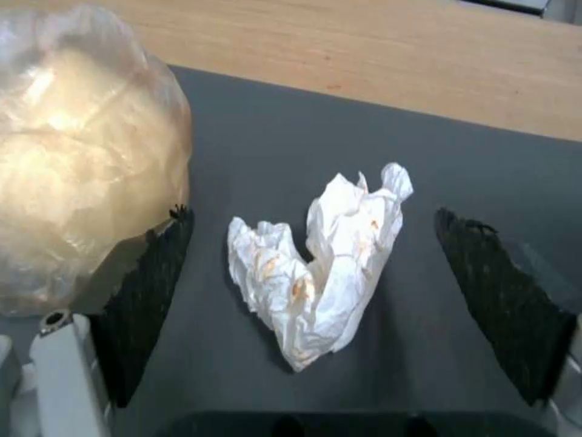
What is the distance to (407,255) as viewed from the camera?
138 millimetres

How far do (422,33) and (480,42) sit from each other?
0.069m

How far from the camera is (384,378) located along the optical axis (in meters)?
0.107

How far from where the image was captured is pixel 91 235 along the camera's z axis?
0.289 feet

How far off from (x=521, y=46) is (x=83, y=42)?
411 mm

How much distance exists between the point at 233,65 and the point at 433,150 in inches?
5.55

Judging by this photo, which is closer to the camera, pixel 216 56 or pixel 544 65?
pixel 216 56

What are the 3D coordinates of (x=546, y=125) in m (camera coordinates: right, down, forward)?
(0.203, -0.056, 0.233)

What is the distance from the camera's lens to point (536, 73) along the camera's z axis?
28.9 cm

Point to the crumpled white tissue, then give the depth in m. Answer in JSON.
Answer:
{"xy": [321, 267], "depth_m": 0.101}

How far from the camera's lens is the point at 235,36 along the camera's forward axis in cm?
23.4

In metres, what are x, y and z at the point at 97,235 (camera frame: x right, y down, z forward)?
(-0.059, 0.004, 0.089)

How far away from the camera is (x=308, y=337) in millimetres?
90

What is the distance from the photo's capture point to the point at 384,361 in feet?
0.362

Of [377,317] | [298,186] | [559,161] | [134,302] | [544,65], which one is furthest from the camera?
[544,65]

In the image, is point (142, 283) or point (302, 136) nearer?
point (142, 283)

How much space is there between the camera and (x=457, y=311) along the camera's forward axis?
0.126m

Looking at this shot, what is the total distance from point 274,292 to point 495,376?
91 millimetres
